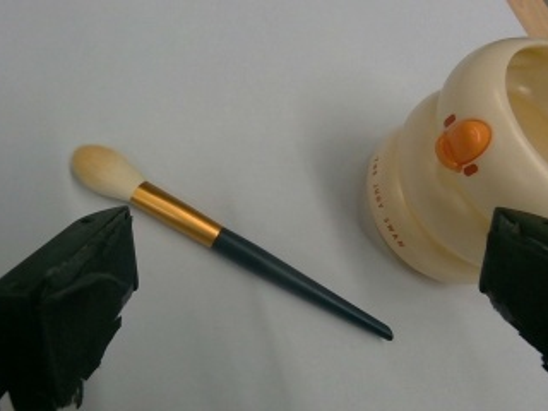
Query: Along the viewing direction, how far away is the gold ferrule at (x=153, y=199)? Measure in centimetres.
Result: The camera is 18.3 centimetres from the gold ferrule at (x=153, y=199).
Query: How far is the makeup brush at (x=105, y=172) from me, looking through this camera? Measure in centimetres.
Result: That's 17.9 centimetres.
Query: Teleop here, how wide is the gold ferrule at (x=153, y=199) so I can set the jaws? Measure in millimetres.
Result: I'd estimate 13 millimetres.
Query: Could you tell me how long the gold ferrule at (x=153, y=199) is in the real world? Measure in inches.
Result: It's about 1.8 inches long.
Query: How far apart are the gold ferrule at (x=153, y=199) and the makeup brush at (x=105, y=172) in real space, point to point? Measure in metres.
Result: 0.026 metres
